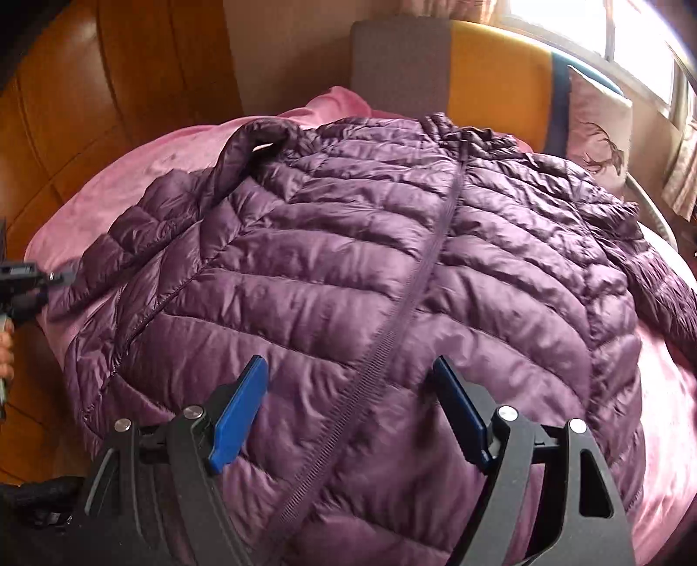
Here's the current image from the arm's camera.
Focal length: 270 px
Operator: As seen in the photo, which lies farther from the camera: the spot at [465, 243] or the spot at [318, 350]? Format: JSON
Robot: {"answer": "spot at [465, 243]"}
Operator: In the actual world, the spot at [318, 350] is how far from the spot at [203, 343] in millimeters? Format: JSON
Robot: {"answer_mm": 64}
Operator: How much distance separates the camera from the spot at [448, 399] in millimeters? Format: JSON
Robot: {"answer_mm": 93}
